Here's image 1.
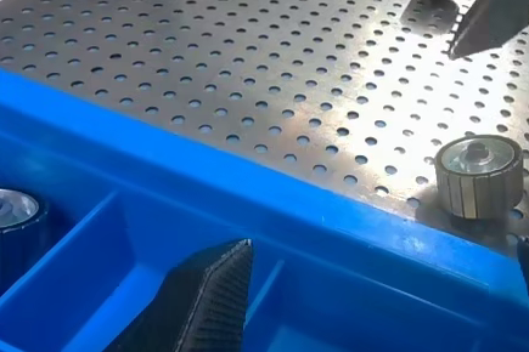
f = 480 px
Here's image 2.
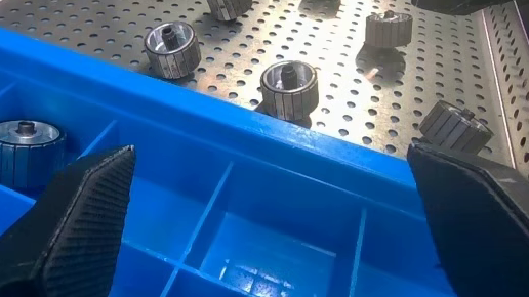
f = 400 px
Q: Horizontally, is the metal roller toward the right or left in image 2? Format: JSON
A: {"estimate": "left"}
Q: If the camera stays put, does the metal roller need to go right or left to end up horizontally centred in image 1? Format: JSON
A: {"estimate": "left"}
